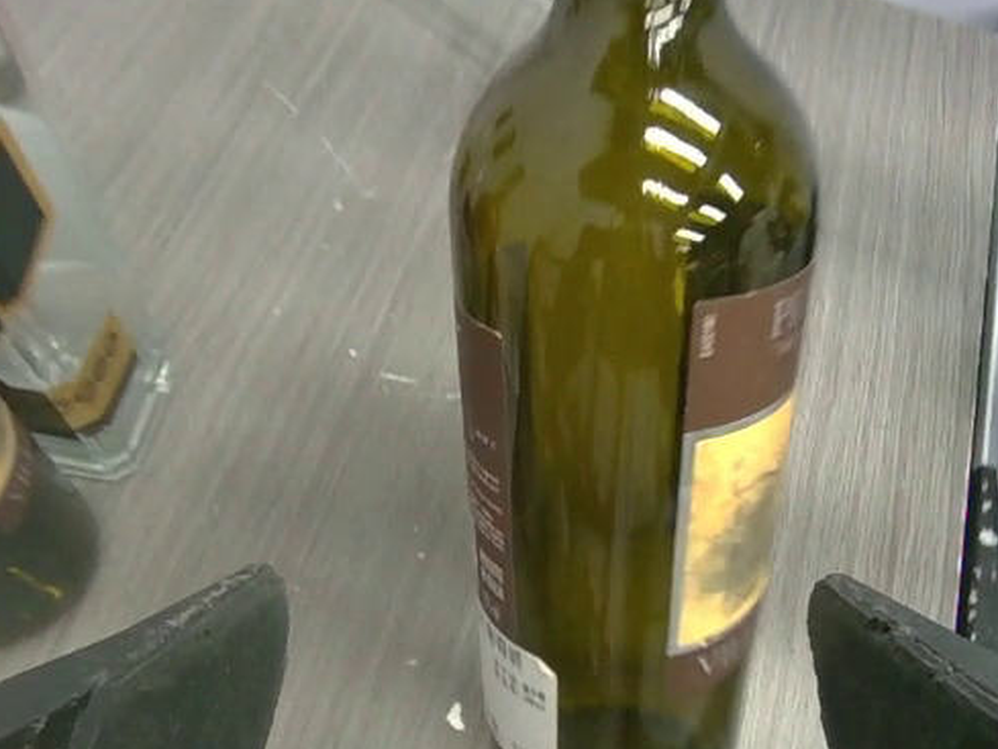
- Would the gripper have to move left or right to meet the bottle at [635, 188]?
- right
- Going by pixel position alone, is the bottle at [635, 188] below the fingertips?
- no
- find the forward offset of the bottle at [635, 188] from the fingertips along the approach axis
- 0.052 m
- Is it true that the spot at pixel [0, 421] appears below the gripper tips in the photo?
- no
